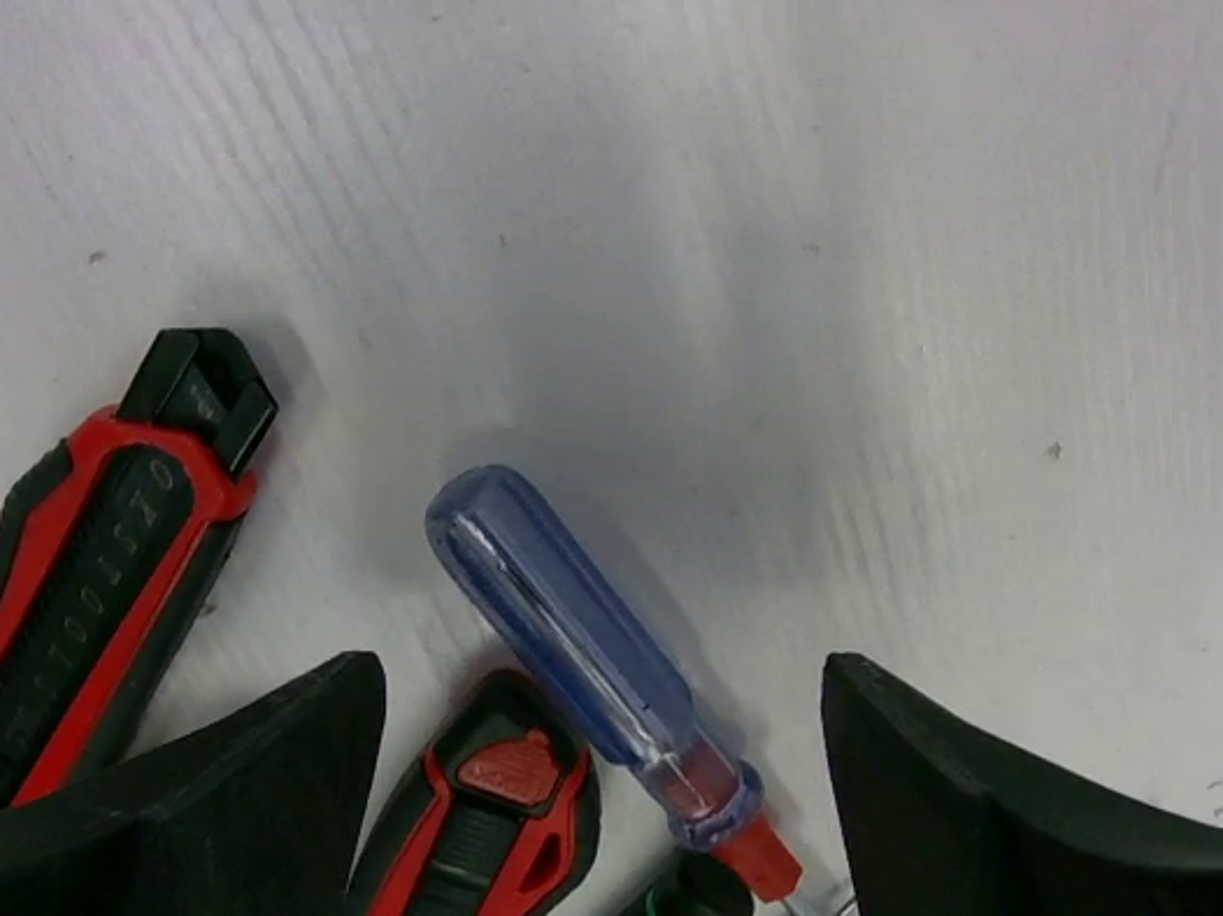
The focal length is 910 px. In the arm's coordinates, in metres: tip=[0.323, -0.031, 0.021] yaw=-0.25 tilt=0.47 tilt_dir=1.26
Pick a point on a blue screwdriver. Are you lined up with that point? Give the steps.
Blue screwdriver: at (501, 540)
Spot straight below the gripper: (598, 644)
Offset right in the image ≈ -0.016 m
Offset up in the image ≈ 0.021 m
Image right, in the arm's axes = (cos(yaw), sin(yaw)) = (cos(-0.25), sin(-0.25)) = (0.969, -0.247)
Image up, in the arm's axes = (-sin(yaw), cos(yaw)) = (0.247, 0.969)
Move = offset right * image right + offset up * image up = -0.016 * (0.969, -0.247) + 0.021 * (0.247, 0.969) = (-0.010, 0.024) m
New position = tip + move = (0.323, -0.031) + (-0.010, 0.024) = (0.313, -0.007) m
Distance to move = sqrt((-0.010)^2 + 0.024^2) = 0.026 m
Lined up (within 0.02 m)? 0.026 >= 0.02, so no
